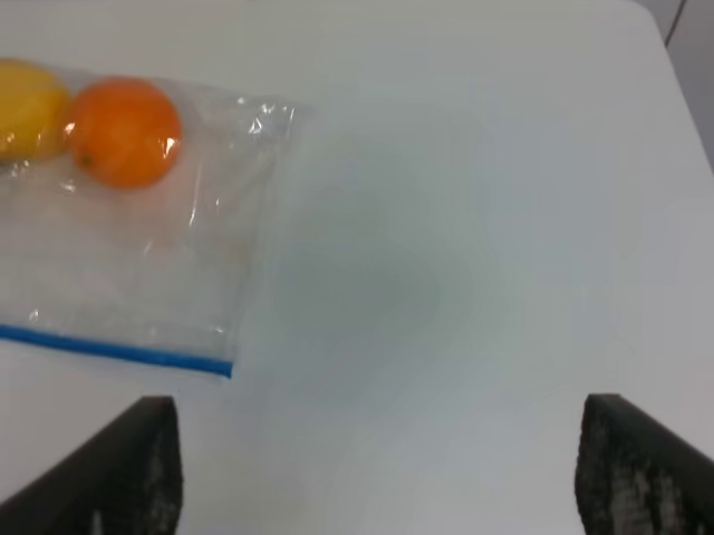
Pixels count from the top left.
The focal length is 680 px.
Prompt: Depth to pixel (x=308, y=157), please. I need it in metres.
Response: 0.496 metres

Prompt: What's the depth to pixel (x=160, y=405) (metres)?
Response: 0.111 metres

Prompt: Estimate depth: pixel (x=316, y=375). I need it in metres.
Response: 0.408 metres

